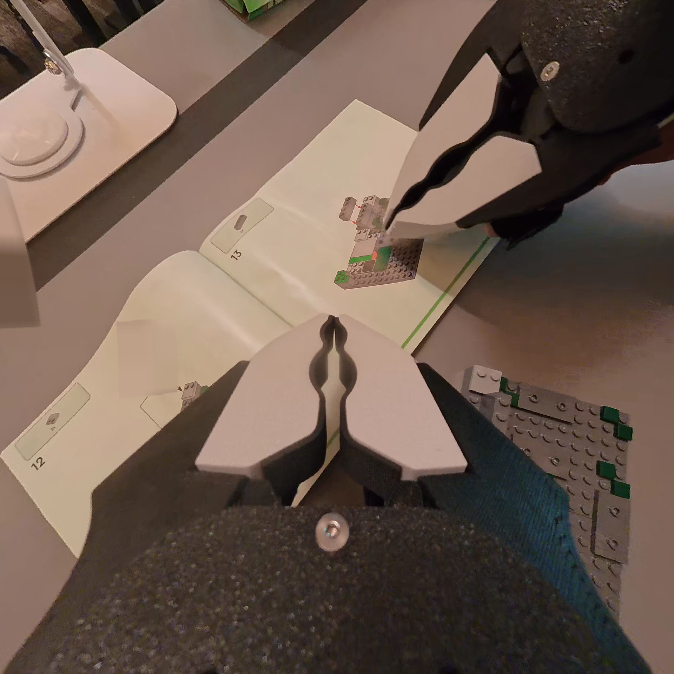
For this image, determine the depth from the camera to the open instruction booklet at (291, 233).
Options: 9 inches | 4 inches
9 inches
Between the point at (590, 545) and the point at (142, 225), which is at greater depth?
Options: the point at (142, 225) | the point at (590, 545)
the point at (142, 225)
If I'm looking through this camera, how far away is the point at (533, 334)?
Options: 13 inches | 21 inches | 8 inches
8 inches
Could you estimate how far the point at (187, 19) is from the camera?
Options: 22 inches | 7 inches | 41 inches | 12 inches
12 inches
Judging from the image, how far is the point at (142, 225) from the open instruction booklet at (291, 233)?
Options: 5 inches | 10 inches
5 inches
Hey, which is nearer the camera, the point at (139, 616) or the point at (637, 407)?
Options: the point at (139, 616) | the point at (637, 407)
the point at (139, 616)
